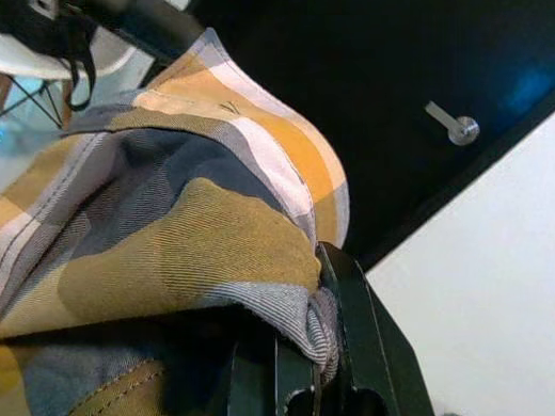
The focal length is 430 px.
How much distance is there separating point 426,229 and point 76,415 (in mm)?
924

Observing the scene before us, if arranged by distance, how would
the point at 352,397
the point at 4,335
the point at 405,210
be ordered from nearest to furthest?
the point at 352,397 < the point at 4,335 < the point at 405,210

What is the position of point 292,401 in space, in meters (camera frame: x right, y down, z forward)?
(0.002, 0.031, 0.070)

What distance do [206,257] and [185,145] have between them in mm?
43

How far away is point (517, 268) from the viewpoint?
0.867 meters

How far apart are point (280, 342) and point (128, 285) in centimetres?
3.0

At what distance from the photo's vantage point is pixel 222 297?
0.234 feet

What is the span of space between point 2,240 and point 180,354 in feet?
0.178

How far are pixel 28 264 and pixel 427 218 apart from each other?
0.894 meters

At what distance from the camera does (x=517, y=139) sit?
83.5 cm

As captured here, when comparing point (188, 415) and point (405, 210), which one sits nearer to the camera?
point (188, 415)

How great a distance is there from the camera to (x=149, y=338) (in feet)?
0.285

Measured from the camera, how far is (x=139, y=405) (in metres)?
0.081

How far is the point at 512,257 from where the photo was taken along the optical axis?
2.848 feet

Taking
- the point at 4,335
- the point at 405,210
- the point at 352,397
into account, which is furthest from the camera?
the point at 405,210

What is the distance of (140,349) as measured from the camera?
86mm

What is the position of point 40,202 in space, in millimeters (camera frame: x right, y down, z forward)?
(-59, -2, 105)

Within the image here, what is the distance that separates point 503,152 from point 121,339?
35.68 inches

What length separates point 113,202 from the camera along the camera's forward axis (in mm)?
113

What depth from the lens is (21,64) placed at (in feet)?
2.692

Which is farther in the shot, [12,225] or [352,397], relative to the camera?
[12,225]

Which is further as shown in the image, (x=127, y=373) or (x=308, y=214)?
(x=308, y=214)

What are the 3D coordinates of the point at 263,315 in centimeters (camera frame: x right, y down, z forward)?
(-0.2, 1.8, 7.2)
